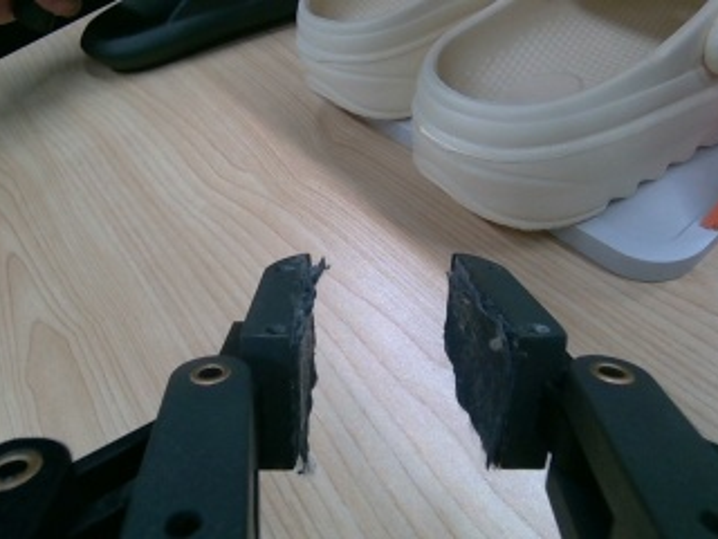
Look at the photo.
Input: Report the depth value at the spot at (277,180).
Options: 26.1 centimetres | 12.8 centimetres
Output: 26.1 centimetres
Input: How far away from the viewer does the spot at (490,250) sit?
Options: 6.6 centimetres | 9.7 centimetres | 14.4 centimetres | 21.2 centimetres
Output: 21.2 centimetres
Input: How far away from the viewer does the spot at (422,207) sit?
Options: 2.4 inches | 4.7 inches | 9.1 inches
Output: 9.1 inches
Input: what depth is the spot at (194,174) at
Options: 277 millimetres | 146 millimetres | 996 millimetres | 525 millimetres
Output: 277 millimetres
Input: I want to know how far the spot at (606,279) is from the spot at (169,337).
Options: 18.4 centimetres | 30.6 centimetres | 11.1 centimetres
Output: 18.4 centimetres
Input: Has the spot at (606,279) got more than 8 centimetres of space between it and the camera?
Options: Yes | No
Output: Yes
